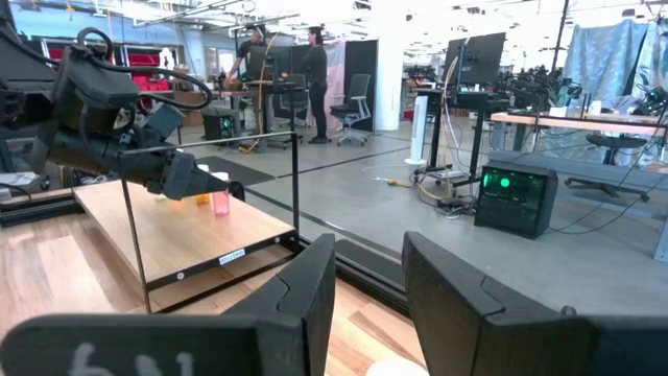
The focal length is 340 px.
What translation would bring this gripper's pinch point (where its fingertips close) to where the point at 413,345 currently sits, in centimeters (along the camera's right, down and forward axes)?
(6.5, 13.5, 22.6)

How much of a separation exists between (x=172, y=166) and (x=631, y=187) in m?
2.82

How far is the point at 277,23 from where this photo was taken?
197.28 inches

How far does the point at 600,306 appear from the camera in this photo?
1.75 m

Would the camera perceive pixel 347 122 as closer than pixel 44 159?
No

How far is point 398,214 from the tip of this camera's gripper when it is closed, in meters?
2.85

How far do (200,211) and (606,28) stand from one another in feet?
13.75

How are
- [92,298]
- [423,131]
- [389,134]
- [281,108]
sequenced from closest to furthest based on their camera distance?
[92,298], [423,131], [281,108], [389,134]

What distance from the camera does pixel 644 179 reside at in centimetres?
220.4

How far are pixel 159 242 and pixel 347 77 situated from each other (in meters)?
5.21

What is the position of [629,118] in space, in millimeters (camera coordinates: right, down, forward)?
(1882, -464, 2164)

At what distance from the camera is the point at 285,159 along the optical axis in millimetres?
4303

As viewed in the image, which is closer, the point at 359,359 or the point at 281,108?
the point at 359,359

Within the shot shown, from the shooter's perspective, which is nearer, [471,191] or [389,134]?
[471,191]

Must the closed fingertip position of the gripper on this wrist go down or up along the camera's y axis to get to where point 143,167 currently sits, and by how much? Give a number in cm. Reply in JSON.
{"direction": "up", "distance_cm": 4.7}

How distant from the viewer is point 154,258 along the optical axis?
1.292ft

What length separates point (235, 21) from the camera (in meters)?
4.87

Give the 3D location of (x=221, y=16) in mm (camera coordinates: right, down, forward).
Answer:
(-1656, -2484, 4803)

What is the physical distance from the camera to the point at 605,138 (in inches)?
119.70

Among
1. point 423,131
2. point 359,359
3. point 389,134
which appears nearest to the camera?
point 359,359

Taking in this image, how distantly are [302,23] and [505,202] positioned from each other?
4063 mm

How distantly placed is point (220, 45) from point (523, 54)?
436.8 cm

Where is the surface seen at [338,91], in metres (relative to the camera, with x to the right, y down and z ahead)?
(0.012, -1.566, 5.367)

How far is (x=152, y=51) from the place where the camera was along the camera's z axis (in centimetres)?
459.4

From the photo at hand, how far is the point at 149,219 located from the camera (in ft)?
1.61

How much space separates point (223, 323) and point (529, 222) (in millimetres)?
2813

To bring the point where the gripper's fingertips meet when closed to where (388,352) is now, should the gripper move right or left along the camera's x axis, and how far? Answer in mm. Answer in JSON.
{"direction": "right", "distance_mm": 39}
